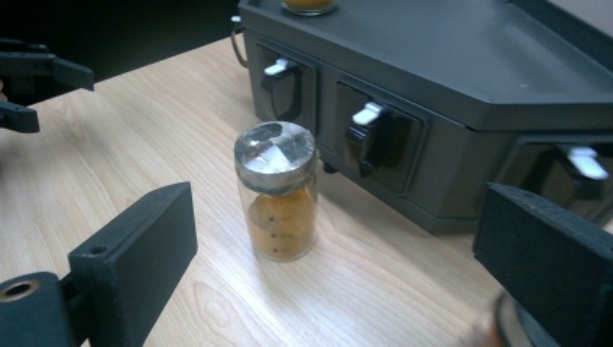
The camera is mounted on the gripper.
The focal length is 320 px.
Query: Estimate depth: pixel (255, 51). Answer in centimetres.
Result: Approximately 33.2 cm
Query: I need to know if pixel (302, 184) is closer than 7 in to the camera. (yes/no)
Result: No
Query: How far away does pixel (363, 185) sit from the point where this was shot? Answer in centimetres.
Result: Approximately 31.6 cm
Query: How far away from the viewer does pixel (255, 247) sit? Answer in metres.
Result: Approximately 0.267 m
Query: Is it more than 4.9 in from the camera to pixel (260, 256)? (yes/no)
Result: Yes
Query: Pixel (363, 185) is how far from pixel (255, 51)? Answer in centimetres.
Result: Approximately 18.1 cm
